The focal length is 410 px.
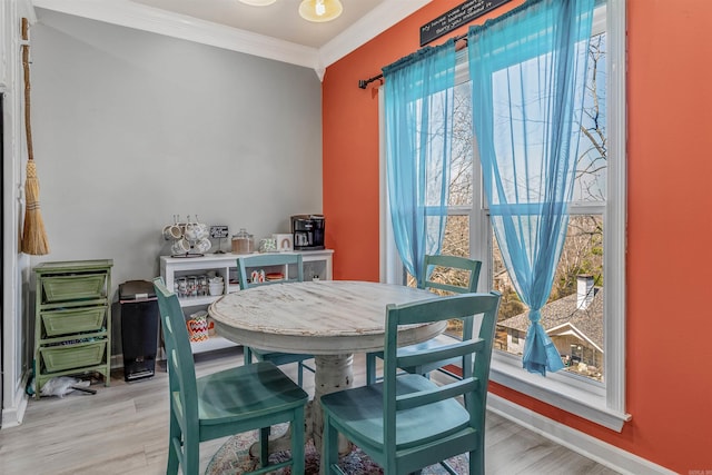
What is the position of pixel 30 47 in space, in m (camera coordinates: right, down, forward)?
(-2.35, -1.37, 2.96)

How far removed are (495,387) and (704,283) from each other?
126 centimetres

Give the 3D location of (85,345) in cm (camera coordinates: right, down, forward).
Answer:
(-185, 74, 279)

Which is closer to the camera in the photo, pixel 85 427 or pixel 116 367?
pixel 85 427

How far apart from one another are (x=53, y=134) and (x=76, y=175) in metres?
0.32

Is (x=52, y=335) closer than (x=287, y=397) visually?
No

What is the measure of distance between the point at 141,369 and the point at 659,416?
316 centimetres

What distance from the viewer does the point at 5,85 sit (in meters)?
2.25

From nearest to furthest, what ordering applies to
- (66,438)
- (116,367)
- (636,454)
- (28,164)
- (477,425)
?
(477,425) < (636,454) < (66,438) < (28,164) < (116,367)

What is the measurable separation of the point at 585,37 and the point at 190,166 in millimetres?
3043

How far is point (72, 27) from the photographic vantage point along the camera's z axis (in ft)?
10.2

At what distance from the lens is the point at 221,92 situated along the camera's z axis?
3.73 meters

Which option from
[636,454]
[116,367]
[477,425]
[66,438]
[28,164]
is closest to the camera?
[477,425]

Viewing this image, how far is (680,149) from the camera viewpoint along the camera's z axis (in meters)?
1.70

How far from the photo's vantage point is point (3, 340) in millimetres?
2334

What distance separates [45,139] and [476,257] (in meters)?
3.20

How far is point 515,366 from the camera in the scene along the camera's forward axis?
250 centimetres

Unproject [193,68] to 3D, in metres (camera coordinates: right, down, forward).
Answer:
(-1.43, -1.48, 3.59)

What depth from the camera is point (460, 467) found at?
196 cm

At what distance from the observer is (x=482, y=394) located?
4.58 feet

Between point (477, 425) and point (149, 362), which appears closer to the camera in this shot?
point (477, 425)

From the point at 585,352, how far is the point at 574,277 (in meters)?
0.40

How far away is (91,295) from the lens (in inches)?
111
